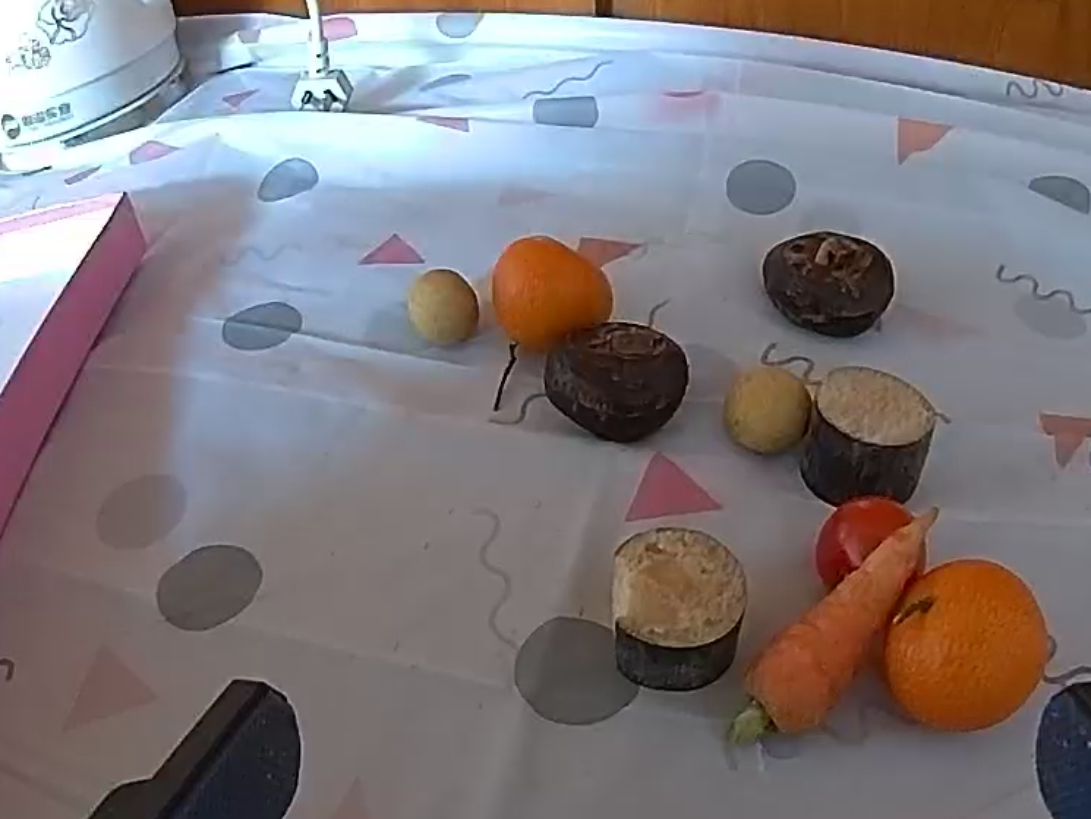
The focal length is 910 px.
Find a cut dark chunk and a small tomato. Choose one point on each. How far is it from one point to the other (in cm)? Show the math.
Cut dark chunk: at (677, 604), depth ≈ 19.7 cm
Small tomato: at (863, 536), depth ≈ 21.7 cm
Difference across the image ≈ 4.7 cm
Depth difference = 21.7 - 19.7 = 2.0 cm
Straight-line distance = √(difference across the image² + depth difference²) = √(4.7² + 2.0²) = 5.1 cm
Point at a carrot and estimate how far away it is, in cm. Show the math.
Position in the image: (832, 627)
Opposite edges: (750, 744), (917, 517)
Apparent size = √((917 - 750)² + (744 - 517)²) = 282 px
Real size ≈ 6.4 cm
Distance from the camera = focal length × real size / apparent size = 910 × 6.4 / 282 = 20.7 cm
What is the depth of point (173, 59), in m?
0.495
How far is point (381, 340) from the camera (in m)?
0.298
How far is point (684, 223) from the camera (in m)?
0.367
